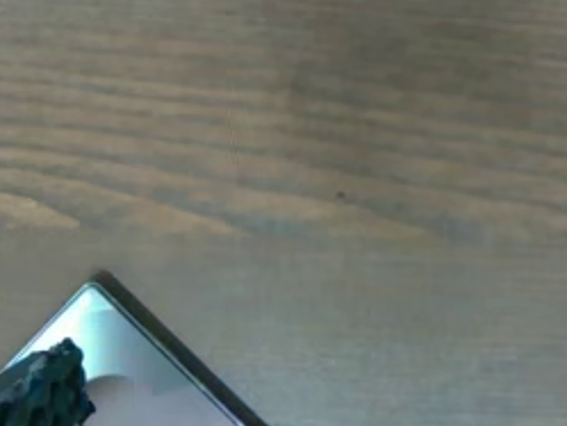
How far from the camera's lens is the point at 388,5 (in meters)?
0.36

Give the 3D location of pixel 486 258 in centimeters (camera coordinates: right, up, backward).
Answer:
(9.2, -2.1, -33.1)

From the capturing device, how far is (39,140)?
358 millimetres

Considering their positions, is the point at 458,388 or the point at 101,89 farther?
the point at 101,89

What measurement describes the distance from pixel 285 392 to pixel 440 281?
0.08m

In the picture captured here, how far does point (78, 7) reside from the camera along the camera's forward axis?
36.9cm

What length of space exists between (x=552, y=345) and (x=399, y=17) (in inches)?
6.70

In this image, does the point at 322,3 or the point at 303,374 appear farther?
the point at 322,3

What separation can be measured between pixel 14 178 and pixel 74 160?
27 mm

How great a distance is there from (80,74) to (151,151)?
53 millimetres

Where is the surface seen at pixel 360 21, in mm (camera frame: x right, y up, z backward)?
(38, 94, -356)

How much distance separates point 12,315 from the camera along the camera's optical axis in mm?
344

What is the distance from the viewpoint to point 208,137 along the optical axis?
0.35 m

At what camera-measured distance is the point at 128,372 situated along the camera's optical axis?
1.068 feet

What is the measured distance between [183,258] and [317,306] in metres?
0.06

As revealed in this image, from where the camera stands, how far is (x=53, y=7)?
0.37 meters

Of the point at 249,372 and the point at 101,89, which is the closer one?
the point at 249,372

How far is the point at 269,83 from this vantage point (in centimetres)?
35.4

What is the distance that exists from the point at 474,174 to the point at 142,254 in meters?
0.15

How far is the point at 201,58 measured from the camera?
0.36 meters

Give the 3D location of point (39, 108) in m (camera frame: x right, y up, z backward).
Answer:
(-0.113, 0.050, -0.361)
